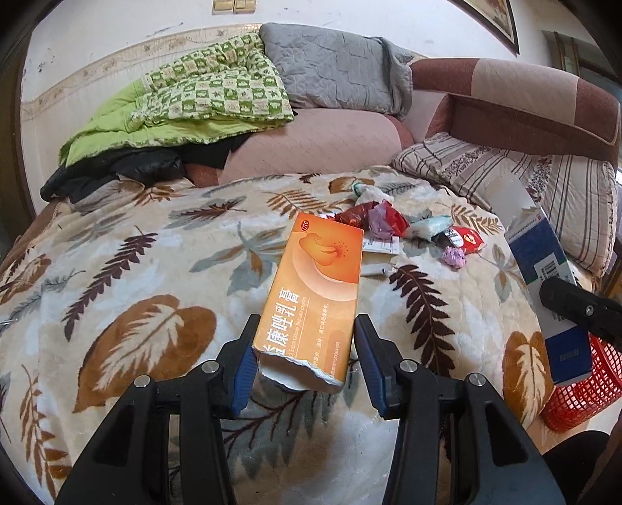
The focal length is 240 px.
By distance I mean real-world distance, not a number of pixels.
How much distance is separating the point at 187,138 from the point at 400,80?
788 mm

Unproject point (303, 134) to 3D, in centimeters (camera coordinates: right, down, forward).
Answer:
(-1.9, -36.4, 63.5)

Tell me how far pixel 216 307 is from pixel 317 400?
0.128 metres

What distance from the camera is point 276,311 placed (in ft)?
0.353

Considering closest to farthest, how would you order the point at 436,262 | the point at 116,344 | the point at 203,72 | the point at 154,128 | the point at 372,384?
the point at 372,384 < the point at 116,344 < the point at 436,262 < the point at 154,128 < the point at 203,72

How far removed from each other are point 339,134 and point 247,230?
513 millimetres

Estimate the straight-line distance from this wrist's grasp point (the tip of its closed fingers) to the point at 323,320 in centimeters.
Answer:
2.2

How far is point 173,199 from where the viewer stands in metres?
0.470

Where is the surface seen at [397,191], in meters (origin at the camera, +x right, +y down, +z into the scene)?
(0.207, -0.159, 0.526)

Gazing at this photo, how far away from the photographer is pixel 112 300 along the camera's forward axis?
198 millimetres

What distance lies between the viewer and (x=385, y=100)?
76.9 centimetres

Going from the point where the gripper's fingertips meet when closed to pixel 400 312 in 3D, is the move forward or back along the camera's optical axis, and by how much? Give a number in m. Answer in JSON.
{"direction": "forward", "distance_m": 0.083}

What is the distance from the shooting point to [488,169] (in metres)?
0.520

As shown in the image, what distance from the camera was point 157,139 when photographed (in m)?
0.455

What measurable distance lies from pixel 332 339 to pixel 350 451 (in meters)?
0.083

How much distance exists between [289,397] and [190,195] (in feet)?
1.645

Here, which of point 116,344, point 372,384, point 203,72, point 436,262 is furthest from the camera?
point 203,72

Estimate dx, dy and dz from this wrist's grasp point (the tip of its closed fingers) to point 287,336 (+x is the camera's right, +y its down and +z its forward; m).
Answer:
(-0.010, -0.001, -0.030)

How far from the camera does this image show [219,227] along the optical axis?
1.123 ft

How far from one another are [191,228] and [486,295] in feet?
1.400

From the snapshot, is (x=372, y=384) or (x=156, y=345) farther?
(x=156, y=345)

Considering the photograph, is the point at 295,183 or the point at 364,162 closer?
the point at 295,183

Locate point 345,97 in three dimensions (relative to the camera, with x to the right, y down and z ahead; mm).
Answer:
(128, -584, 719)

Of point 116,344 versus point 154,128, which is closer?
point 116,344

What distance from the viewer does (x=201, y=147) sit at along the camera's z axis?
54.9 centimetres

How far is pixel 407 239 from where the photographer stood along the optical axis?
350 millimetres

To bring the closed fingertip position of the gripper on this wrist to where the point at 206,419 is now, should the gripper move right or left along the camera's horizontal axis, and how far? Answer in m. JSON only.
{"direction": "left", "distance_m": 0.029}
